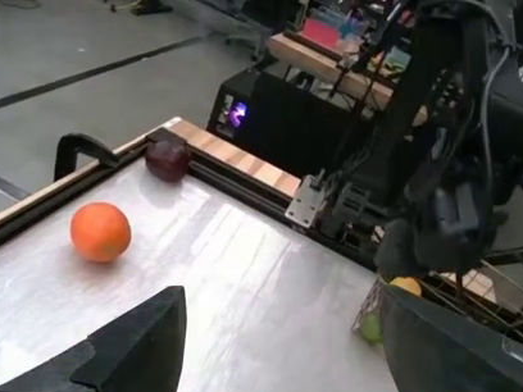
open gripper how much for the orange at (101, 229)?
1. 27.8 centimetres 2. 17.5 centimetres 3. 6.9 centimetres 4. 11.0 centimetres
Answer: 3. 6.9 centimetres
